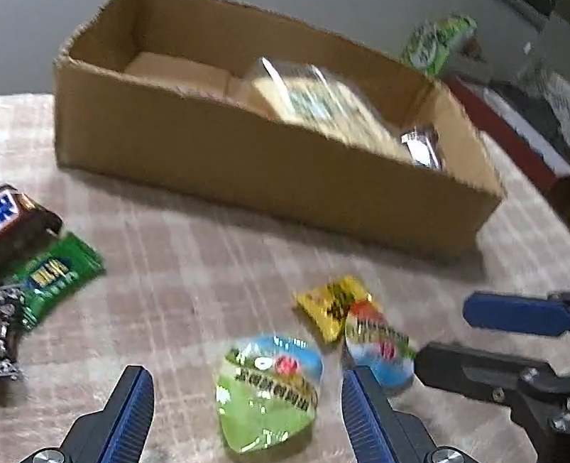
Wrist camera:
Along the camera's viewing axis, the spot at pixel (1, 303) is 144 millimetres out.
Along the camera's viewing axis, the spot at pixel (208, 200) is 235 millimetres out.
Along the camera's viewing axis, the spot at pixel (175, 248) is 204 millimetres out.
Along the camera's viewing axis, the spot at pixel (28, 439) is 119 millimetres out.
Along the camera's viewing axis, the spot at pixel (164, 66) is 315 millimetres out.
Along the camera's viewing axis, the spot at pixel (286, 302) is 206 millimetres out.
